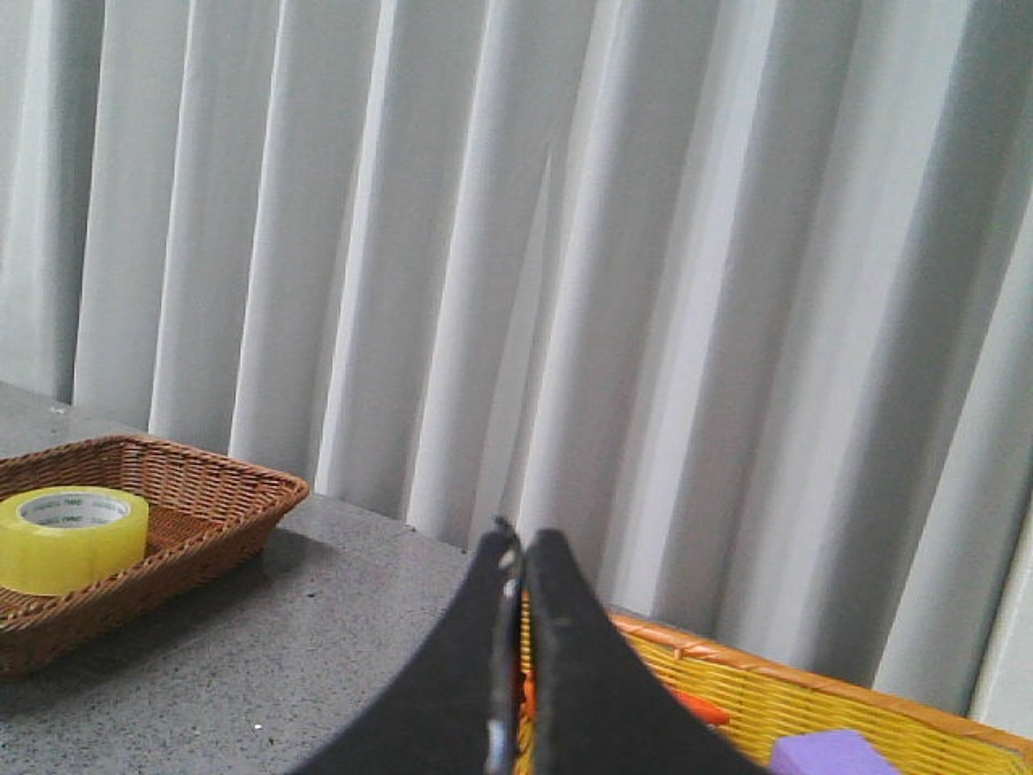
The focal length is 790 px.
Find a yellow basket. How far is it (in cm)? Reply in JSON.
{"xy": [772, 701], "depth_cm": 56.7}
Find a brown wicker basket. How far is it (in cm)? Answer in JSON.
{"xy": [217, 507], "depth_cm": 77.3}
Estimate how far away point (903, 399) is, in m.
0.71
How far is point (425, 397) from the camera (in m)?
0.91
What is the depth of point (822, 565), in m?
0.73
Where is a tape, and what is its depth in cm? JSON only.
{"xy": [66, 536], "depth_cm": 59.3}
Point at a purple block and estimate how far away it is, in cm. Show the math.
Position in the image: (841, 751)
Endpoints: (773, 752), (878, 752)
Span in the image = 878 − 773 = 105 px
Physical span ≈ 6.6 cm
Depth = focal length × physical span / span in the image = 790 × 6.6 / 105 = 49.7 cm
